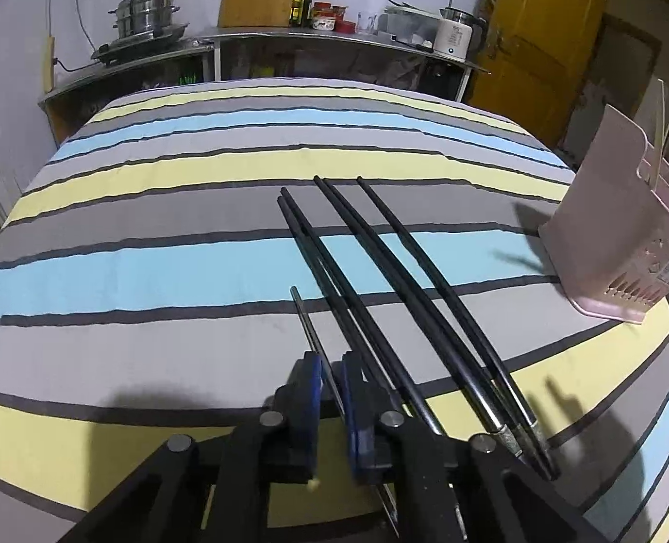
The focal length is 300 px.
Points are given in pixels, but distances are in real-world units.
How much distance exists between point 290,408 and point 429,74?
1.67 m

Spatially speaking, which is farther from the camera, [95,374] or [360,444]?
[95,374]

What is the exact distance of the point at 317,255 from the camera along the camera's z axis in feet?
0.54

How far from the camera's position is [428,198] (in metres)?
0.22

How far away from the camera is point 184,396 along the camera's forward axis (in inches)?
4.22

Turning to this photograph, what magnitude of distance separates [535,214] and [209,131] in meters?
0.33

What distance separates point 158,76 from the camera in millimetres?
791

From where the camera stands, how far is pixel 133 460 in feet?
0.27

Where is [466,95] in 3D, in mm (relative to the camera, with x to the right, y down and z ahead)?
(653, -878, 1183)

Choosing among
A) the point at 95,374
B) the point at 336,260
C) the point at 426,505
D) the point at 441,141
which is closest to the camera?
the point at 426,505

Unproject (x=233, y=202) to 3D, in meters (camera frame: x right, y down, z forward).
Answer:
(-0.066, -0.046, 0.185)

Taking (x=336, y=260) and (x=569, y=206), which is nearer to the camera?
(x=336, y=260)

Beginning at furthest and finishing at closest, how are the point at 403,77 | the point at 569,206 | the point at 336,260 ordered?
1. the point at 403,77
2. the point at 569,206
3. the point at 336,260

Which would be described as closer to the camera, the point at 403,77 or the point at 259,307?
the point at 259,307

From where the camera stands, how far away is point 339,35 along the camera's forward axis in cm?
89.6

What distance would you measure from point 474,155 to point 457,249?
17.8 cm

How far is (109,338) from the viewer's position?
0.11 meters

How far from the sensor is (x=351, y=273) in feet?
0.53

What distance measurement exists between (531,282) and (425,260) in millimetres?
87

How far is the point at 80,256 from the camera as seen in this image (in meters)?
0.14

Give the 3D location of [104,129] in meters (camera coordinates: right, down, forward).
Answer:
(-0.280, -0.178, 0.253)

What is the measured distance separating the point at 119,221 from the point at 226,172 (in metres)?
0.09

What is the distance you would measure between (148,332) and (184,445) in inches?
3.21
